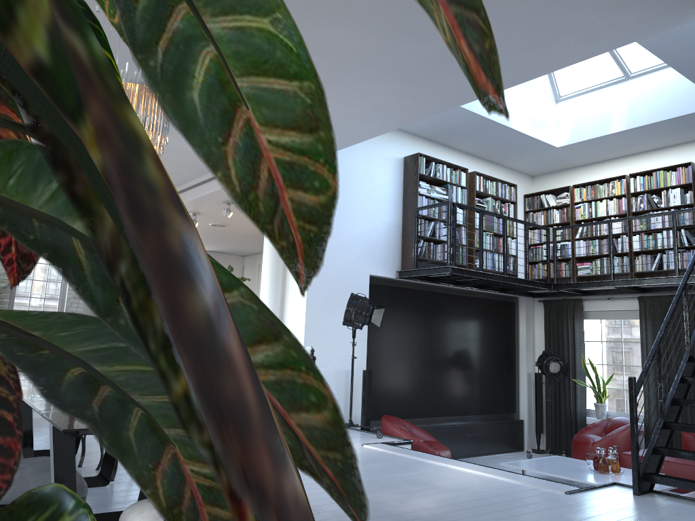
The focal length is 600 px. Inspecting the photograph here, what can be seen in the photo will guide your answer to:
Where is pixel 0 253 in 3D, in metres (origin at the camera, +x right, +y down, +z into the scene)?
(-0.71, 0.03, 1.22)

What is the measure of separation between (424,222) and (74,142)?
8.10m

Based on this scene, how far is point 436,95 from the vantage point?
5.63 m

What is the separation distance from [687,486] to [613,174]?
19.7 ft

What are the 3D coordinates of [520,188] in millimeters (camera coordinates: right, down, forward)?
(2925, -801, 10142)

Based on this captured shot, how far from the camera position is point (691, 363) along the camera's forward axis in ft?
16.9

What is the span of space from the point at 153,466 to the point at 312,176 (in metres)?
0.59

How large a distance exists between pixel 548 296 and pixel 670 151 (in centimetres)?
282

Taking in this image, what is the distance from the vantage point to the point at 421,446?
6613 mm

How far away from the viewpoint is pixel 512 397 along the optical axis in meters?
9.55

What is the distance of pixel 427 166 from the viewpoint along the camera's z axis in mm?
8432

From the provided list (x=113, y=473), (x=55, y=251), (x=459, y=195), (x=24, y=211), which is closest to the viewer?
(x=24, y=211)

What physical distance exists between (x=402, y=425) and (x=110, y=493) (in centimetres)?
396

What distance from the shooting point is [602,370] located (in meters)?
9.07

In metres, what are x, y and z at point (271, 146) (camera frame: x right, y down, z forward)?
(-0.11, -0.13, 0.87)

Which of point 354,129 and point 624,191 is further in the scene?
point 624,191

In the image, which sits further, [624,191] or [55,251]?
[624,191]

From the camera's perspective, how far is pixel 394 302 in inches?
322

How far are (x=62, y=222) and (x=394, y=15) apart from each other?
4057 mm

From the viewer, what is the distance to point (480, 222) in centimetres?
792

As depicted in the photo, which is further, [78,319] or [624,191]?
[624,191]

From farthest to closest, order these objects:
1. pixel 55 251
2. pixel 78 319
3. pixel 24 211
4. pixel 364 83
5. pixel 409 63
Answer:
pixel 364 83, pixel 409 63, pixel 78 319, pixel 55 251, pixel 24 211

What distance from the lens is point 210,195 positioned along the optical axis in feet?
28.0
